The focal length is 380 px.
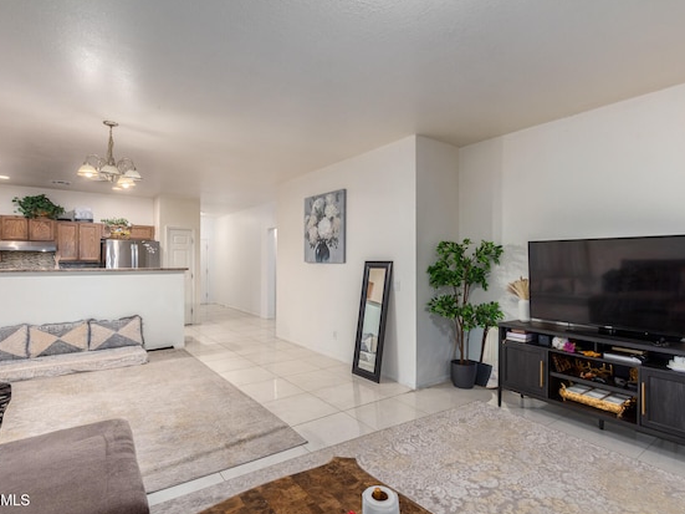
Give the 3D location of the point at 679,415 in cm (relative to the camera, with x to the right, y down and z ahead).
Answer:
(228, 107, 257)

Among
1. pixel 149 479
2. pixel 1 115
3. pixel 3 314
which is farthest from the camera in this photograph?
pixel 3 314

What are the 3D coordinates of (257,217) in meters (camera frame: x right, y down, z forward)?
(-2.05, -0.96, 9.10)

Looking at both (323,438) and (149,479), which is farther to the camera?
(323,438)

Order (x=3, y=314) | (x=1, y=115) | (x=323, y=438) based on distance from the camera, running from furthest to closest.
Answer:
(x=3, y=314) → (x=1, y=115) → (x=323, y=438)

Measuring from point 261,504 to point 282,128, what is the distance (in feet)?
11.2

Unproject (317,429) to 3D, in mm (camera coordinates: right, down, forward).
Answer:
(-205, 1414, 3070)

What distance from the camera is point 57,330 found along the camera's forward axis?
4.77 meters

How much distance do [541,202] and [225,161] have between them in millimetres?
3957

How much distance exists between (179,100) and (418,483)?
11.4 ft

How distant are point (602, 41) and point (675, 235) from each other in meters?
1.50

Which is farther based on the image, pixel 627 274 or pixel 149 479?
pixel 627 274

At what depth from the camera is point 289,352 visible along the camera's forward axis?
18.4 ft

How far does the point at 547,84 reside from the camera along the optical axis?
296cm

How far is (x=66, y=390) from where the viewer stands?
3.87 m

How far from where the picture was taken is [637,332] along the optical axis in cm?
301

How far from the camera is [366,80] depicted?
2.90 metres

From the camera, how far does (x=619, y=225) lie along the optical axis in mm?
3313

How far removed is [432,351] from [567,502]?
7.05ft

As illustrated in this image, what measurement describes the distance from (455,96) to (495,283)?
6.95 ft

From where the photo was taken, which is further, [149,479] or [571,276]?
[571,276]

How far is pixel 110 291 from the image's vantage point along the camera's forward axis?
5.34 metres

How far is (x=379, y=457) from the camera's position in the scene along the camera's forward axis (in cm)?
264
